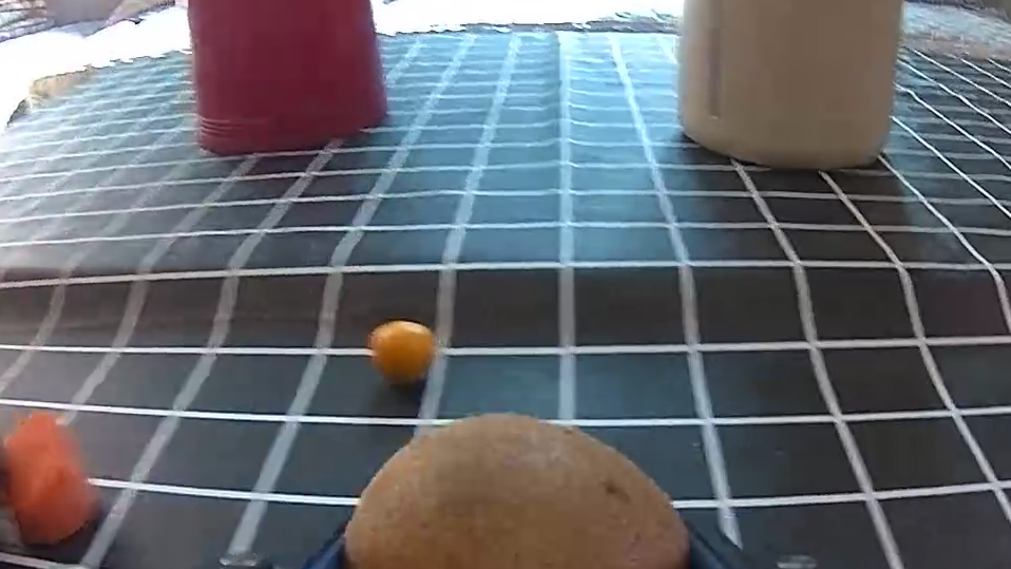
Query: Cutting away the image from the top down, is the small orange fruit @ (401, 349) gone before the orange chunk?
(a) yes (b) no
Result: (a) yes
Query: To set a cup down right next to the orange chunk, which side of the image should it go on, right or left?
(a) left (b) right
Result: (a) left
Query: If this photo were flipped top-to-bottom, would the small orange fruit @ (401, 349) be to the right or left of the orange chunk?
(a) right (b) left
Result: (a) right
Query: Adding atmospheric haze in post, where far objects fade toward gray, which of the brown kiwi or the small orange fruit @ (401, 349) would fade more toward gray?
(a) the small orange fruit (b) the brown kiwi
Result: (a) the small orange fruit
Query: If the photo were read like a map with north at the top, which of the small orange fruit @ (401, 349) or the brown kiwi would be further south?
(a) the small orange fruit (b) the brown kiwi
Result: (b) the brown kiwi
